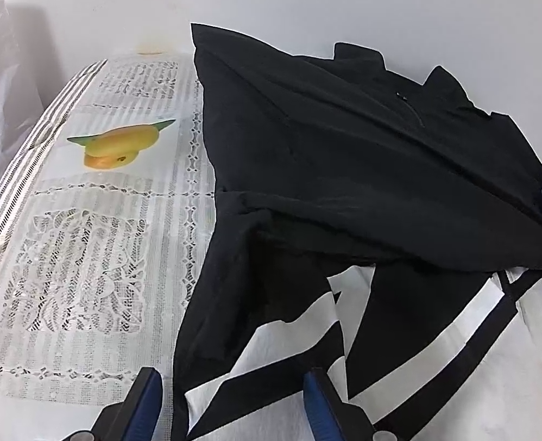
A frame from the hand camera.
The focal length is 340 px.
- Is point [7, 180] less than 30 centimetres from the camera? (yes/no)
= Yes
- Please report the distance between the lens and point [52, 383]. I need it in cm. Digits only.
= 10.7
- Compute the depth of point [499, 436] in camera coordinates. I need it in cm. Digits only.
= 11.4
- ok so point [470, 125] and point [172, 251], which one is further away from the camera in this shot
= point [470, 125]
- What distance is point [457, 84] from the camera at? I need it in cm. Digits only.
= 40.0
- need distance point [172, 251] to point [470, 125]
I need it in cm. Digits only.
= 42.4
- Distance of point [21, 316] from the lens? I need it in cm. Digits only.
= 12.4
